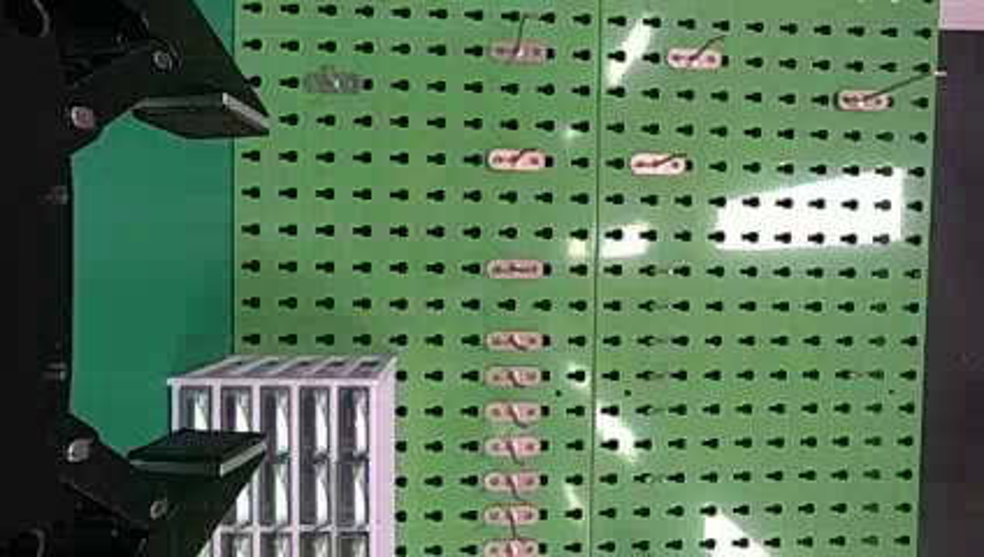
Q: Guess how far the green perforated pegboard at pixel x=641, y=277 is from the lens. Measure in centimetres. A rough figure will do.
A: 69
